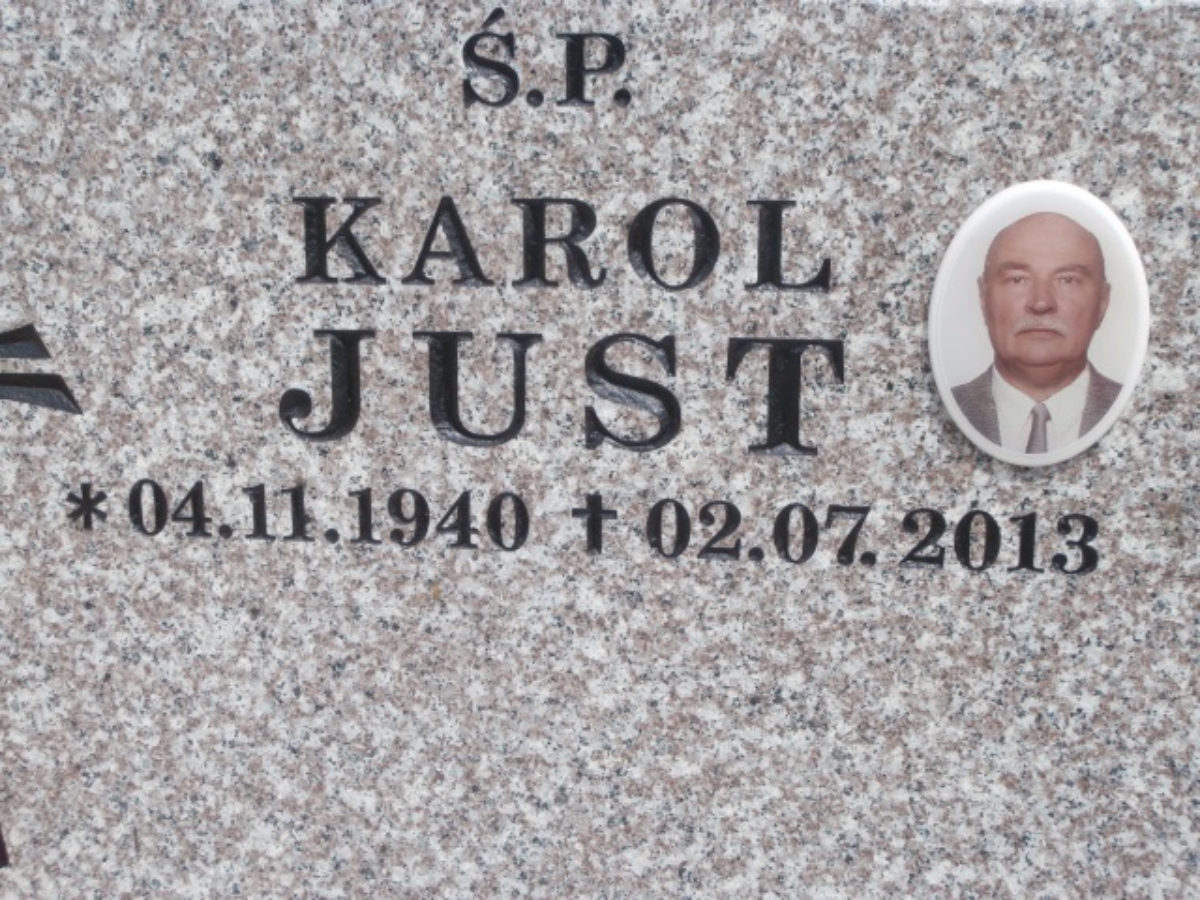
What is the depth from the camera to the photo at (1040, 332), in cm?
68.1
